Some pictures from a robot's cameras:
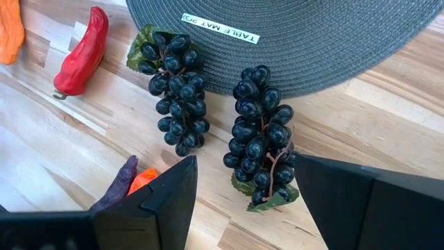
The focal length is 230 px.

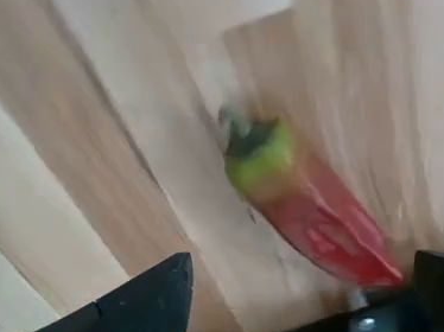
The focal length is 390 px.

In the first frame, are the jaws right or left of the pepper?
Right

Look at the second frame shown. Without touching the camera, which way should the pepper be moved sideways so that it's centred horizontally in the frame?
Left

